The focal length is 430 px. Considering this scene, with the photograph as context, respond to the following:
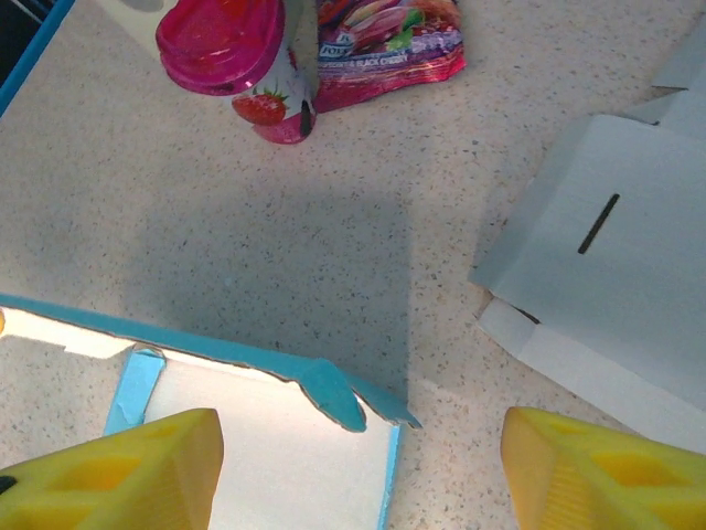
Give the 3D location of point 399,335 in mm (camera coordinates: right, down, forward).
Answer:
(30, 44, 290)

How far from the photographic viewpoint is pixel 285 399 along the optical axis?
30.1 centimetres

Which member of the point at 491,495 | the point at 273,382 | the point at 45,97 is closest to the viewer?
the point at 491,495

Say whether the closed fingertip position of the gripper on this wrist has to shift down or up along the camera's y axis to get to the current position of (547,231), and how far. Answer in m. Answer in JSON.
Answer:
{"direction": "up", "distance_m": 0.057}

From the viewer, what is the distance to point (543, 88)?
311 mm

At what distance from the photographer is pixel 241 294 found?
343mm

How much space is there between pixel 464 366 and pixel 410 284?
0.07 metres

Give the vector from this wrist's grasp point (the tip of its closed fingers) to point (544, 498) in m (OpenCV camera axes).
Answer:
(0.031, 0.005, -0.019)

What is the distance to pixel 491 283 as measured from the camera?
10.47 inches

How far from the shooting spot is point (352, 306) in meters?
0.31

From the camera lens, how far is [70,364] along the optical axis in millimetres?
380

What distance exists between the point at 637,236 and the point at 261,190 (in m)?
0.28

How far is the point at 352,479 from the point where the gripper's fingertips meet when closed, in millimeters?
203

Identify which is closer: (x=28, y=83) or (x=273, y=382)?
(x=273, y=382)

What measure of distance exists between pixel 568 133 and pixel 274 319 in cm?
24.0

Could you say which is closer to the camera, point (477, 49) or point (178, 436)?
point (178, 436)

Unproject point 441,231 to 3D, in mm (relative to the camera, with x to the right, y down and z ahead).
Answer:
(61, -27, 303)

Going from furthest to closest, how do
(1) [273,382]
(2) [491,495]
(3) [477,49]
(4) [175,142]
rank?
1. (4) [175,142]
2. (3) [477,49]
3. (1) [273,382]
4. (2) [491,495]

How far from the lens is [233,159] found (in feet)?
1.29

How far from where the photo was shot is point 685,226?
22.4 centimetres

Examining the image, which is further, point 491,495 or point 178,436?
point 491,495

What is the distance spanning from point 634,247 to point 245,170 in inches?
11.85

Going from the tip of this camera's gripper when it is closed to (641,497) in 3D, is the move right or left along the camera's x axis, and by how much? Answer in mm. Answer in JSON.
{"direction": "right", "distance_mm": 38}

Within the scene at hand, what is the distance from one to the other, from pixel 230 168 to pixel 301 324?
0.17 m

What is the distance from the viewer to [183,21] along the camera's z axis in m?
0.29

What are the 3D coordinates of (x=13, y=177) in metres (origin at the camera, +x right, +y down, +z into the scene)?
(-0.401, -0.108, 0.503)

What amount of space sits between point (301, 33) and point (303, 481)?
389 millimetres
